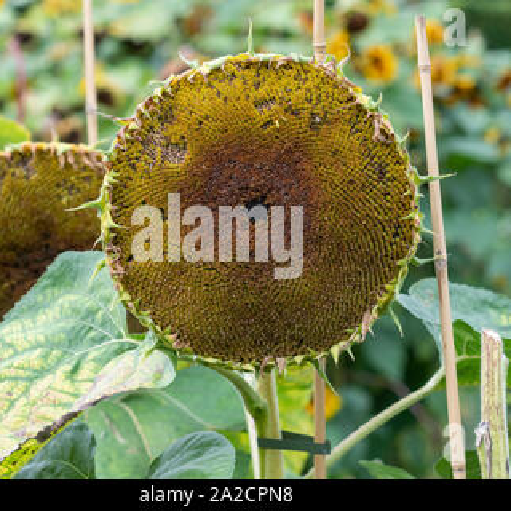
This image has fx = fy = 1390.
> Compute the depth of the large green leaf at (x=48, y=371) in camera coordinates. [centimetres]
In camera coordinates, the large green leaf at (x=48, y=371) has a depth of 125.1 centimetres.
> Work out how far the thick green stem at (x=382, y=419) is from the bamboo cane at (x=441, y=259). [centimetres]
The distance separating the thick green stem at (x=382, y=419) and the bamboo cane at (x=441, y=259) is roughly 19.9 centimetres.
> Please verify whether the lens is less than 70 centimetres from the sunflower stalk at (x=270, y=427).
No
